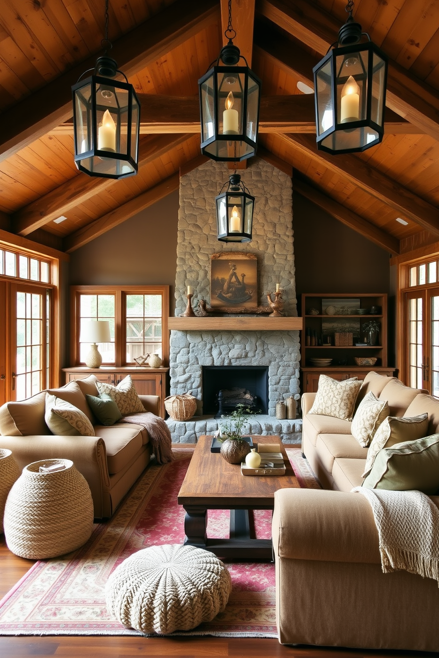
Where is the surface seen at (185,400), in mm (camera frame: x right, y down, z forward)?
(-459, 971, 6011)

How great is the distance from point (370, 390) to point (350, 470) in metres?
1.57

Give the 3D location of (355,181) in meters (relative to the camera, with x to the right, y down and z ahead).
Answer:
(1.59, -1.73, 5.14)

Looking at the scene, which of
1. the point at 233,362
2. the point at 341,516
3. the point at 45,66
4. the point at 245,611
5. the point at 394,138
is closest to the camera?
the point at 341,516

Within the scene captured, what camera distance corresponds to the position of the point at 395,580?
75.9 inches

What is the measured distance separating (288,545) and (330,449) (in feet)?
5.88

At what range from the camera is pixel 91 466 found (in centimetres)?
322

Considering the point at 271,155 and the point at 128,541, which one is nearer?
the point at 128,541

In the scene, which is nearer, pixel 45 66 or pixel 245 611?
pixel 245 611

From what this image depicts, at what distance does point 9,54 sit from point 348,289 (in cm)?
531

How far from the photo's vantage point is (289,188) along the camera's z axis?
6.42m

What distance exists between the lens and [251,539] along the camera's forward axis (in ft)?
9.47

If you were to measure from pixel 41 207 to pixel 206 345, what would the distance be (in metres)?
2.80

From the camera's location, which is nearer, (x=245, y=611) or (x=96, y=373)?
(x=245, y=611)

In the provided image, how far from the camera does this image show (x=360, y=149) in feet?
5.55

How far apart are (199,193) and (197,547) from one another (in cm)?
506

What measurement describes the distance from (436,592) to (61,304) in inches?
235

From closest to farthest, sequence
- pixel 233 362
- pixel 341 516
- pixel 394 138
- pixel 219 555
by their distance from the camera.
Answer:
pixel 341 516 → pixel 219 555 → pixel 394 138 → pixel 233 362

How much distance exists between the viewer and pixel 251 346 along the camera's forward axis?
250 inches

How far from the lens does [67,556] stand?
2.80m

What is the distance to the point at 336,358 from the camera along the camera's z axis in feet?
22.6

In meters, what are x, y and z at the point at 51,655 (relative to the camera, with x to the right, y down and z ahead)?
(-0.74, 1.44, 1.96)

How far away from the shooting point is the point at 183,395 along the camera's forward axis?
6187mm
